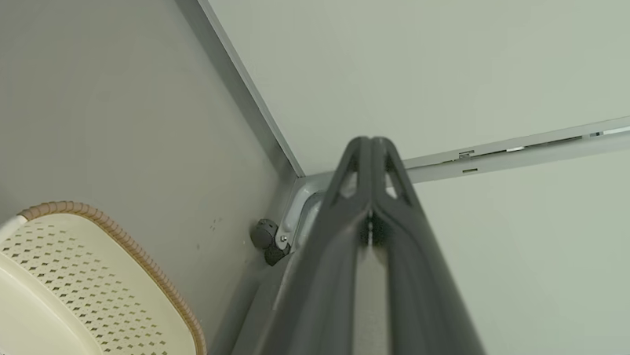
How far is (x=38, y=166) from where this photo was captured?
20.17 inches

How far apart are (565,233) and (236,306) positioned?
0.808 meters

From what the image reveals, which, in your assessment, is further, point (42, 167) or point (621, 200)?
point (621, 200)

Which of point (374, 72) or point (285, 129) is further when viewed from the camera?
point (285, 129)

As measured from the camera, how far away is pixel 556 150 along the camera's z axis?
79.1cm

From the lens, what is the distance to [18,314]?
1.526 feet

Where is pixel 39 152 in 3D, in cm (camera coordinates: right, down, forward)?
(-34.6, -3.2, 51.5)

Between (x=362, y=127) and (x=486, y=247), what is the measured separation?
503mm

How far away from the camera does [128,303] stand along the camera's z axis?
0.497 metres

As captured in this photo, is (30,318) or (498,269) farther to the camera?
(498,269)

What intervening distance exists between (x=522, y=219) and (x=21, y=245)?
968 mm

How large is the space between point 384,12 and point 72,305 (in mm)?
635

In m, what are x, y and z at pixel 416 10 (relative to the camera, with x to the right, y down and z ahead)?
(0.184, -0.303, 0.651)

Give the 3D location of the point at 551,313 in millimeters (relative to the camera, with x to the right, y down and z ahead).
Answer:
(735, 428, 1166)

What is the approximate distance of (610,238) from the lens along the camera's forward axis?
914 millimetres

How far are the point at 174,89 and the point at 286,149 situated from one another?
0.300 metres

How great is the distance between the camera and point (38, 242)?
0.428m

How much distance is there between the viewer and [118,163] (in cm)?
61.4

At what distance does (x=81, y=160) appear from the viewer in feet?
1.848

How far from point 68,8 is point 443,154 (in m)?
0.745

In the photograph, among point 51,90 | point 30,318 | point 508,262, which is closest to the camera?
point 30,318

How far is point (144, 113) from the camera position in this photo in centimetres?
66.8

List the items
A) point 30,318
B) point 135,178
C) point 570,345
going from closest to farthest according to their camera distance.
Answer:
point 30,318 < point 135,178 < point 570,345
